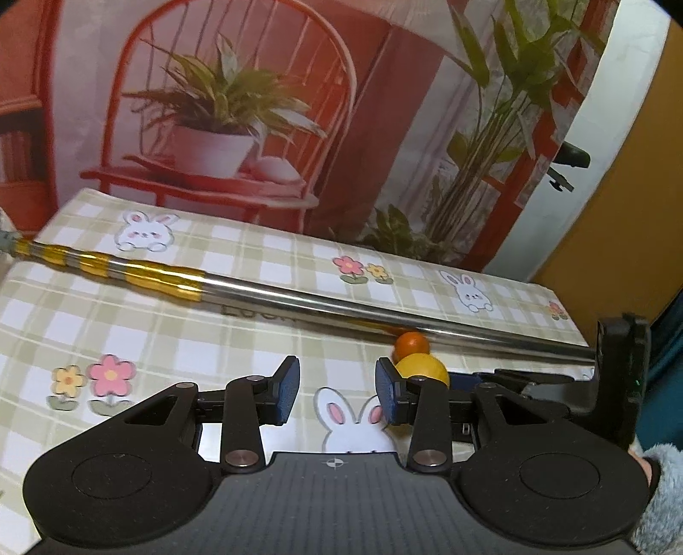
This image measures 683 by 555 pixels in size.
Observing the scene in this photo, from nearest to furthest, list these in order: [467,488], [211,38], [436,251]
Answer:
[467,488]
[211,38]
[436,251]

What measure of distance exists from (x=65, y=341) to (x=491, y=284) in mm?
606

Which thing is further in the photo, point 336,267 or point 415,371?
point 336,267

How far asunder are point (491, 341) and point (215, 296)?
321 mm

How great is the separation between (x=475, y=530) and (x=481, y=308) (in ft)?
1.50

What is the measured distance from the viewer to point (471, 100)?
0.49 m

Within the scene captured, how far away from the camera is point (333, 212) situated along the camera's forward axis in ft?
2.06

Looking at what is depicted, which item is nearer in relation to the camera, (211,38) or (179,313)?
(179,313)

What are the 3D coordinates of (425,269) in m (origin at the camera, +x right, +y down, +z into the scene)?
(0.138, -0.027, 0.479)

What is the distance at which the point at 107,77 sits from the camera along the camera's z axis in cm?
32.7

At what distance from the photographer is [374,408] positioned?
0.875 ft

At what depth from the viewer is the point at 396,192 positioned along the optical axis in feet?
2.02

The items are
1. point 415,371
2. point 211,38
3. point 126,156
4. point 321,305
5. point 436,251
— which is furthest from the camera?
point 436,251

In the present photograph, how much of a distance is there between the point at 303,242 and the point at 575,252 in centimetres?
59.9

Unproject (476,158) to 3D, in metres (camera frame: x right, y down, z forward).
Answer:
(0.292, -0.268, 0.578)

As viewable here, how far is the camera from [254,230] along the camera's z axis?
40.5 centimetres

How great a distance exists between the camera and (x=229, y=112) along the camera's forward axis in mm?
440

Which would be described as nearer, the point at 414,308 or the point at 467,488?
the point at 467,488

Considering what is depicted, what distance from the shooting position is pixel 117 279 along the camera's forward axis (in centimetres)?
26.1

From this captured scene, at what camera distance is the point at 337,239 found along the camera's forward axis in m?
0.68

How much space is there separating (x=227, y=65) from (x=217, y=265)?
0.33 meters

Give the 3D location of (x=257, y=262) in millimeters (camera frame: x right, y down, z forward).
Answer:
(-90, -28, 357)

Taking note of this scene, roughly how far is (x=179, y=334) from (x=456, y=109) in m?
0.57
